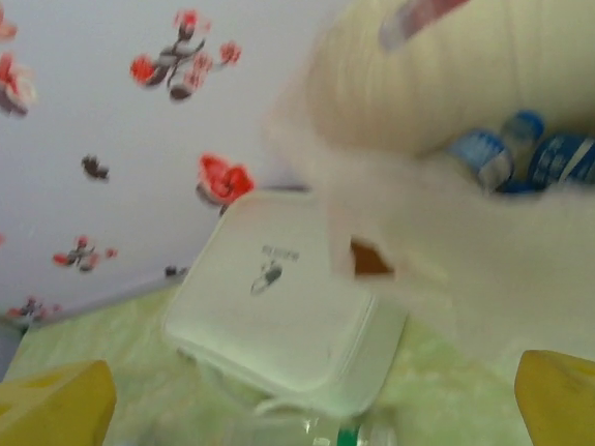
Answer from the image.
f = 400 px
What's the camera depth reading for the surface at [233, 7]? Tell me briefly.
The range from the camera to the surface at [233, 7] is 38.2 cm.

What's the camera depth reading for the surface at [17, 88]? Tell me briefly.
The range from the camera to the surface at [17, 88] is 44.8 cm.

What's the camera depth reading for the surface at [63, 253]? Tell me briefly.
The range from the camera to the surface at [63, 253] is 66.7 cm.

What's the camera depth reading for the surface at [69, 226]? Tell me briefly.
The range from the camera to the surface at [69, 226] is 61.7 cm.

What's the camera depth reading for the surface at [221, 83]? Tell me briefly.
The range from the camera to the surface at [221, 83] is 44.0 cm.

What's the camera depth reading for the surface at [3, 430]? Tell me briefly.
The range from the camera to the surface at [3, 430] is 6.5 cm.

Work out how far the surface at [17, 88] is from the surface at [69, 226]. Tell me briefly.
Straight-line distance, the surface at [17, 88] to the surface at [69, 226]: 23.1 cm.

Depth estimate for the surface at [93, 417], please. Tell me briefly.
The surface at [93, 417] appears at a camera distance of 8.8 cm.

